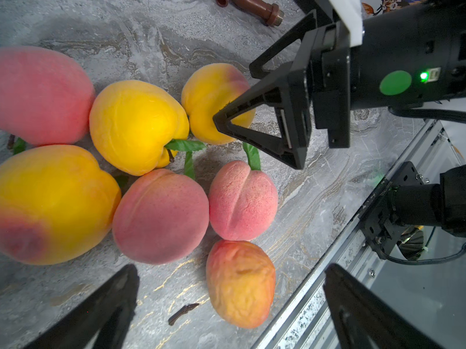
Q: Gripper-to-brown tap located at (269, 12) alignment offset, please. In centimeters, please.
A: Right by 5.6 centimeters; up by 14.7 centimeters.
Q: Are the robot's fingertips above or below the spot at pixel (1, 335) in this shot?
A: Above.
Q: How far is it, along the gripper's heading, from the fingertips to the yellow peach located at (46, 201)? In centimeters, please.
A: 3.8 centimeters.
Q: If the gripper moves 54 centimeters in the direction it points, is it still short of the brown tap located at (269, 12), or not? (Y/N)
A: N.
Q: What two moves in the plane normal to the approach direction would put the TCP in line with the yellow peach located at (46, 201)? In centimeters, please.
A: Left by 11.8 centimeters; up by 1.3 centimeters.
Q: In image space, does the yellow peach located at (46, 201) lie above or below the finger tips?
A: Above.
